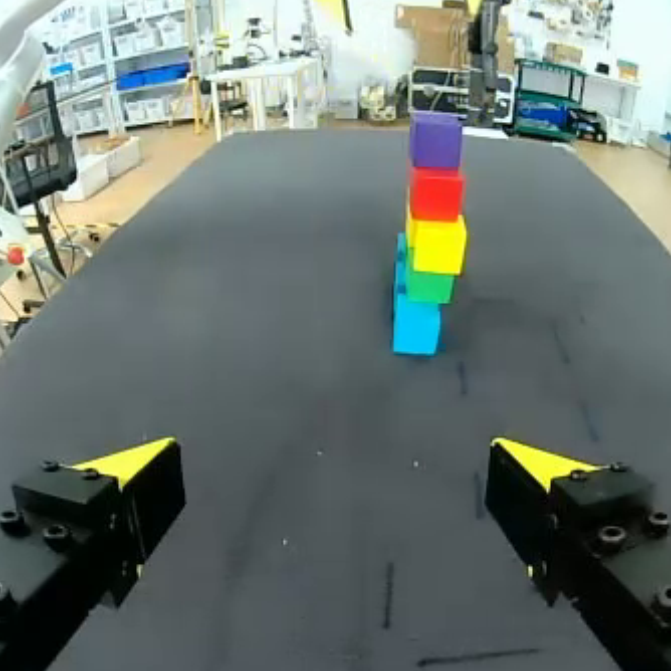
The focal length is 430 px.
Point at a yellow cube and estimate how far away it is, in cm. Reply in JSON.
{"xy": [438, 242], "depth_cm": 25.9}
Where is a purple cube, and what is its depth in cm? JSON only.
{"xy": [432, 131], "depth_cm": 24.2}
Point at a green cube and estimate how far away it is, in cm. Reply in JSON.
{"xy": [424, 286], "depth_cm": 27.2}
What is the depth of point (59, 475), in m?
0.063
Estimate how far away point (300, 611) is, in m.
0.154
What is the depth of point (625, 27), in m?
3.379
